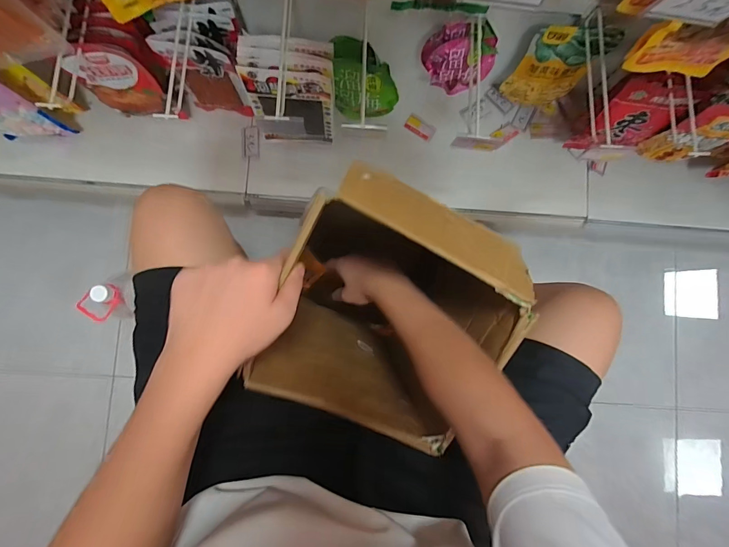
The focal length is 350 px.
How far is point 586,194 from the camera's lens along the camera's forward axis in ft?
3.112

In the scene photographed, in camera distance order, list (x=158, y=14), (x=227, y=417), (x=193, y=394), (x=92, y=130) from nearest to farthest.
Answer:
(x=193, y=394) → (x=227, y=417) → (x=158, y=14) → (x=92, y=130)

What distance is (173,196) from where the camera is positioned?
46.0 cm

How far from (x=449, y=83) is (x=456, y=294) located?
55.2 centimetres

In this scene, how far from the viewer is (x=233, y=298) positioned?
0.976 feet

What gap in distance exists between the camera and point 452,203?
1.135m

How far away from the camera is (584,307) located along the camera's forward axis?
49.0cm

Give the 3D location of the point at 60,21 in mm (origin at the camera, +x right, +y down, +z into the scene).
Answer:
(-502, -417, 585)

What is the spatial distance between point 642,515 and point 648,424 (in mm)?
263

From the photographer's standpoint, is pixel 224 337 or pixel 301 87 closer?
pixel 224 337

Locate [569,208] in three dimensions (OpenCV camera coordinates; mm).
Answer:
(581, -183, 1001)

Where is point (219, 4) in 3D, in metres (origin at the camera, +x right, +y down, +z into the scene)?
(-0.275, -0.511, 0.672)

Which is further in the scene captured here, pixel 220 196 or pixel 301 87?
pixel 220 196

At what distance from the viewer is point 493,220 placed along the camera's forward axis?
1.135m

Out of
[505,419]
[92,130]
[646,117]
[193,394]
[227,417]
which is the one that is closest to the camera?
[193,394]

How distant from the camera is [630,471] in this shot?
106.0cm

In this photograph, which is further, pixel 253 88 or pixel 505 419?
pixel 253 88

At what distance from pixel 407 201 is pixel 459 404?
0.702 feet

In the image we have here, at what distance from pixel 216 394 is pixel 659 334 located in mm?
1197

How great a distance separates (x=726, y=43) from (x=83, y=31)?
1.067m

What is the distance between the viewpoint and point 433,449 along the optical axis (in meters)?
0.418

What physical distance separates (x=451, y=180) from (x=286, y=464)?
0.913m

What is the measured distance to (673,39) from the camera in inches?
20.40
